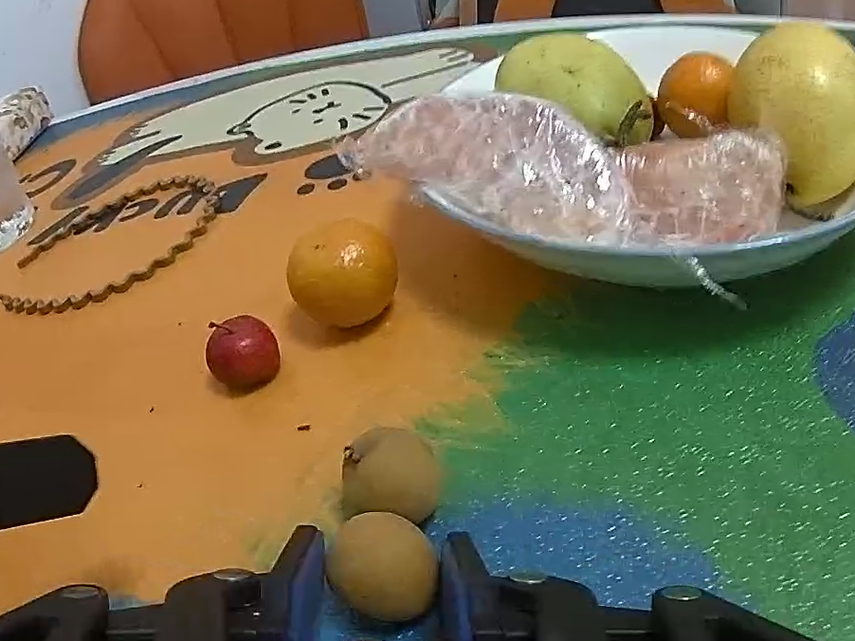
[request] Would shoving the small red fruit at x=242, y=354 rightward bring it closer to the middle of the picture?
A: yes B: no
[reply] A
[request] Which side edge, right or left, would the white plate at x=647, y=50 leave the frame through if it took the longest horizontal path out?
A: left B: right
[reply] A
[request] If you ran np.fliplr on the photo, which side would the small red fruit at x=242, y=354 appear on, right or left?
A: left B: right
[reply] B
